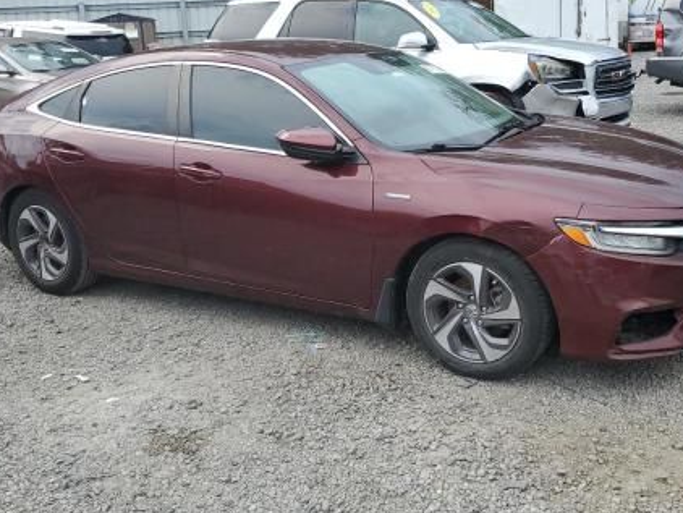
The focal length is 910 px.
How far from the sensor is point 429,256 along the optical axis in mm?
4261

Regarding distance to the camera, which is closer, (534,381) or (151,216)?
(534,381)

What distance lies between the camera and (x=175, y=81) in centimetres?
521

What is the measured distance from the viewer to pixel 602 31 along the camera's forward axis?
924 inches

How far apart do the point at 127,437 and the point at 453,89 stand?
107 inches

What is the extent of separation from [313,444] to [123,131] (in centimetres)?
238

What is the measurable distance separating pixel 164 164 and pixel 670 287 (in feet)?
8.97

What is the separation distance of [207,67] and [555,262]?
2.33m

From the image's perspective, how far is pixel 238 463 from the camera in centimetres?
375

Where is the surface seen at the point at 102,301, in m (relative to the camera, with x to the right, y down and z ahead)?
(-1.47, 0.28, 5.74)

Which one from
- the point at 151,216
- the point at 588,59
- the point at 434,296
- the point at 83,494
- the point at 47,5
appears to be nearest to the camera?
the point at 83,494

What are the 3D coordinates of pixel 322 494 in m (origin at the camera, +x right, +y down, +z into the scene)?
(-0.07, 0.91, 3.49)

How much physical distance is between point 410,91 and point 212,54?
1.12 meters

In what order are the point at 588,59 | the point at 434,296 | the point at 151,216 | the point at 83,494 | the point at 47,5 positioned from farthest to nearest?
the point at 47,5
the point at 588,59
the point at 151,216
the point at 434,296
the point at 83,494

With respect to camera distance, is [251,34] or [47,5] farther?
[47,5]

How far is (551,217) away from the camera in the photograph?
12.8 ft

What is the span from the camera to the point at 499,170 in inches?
164

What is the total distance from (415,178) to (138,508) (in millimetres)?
1891

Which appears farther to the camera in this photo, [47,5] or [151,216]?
[47,5]

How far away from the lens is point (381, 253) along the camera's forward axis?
4364 mm

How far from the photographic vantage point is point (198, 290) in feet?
17.2

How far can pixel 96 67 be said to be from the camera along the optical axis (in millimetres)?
5729

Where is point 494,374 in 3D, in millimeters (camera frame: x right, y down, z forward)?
(708, 547, 4192)
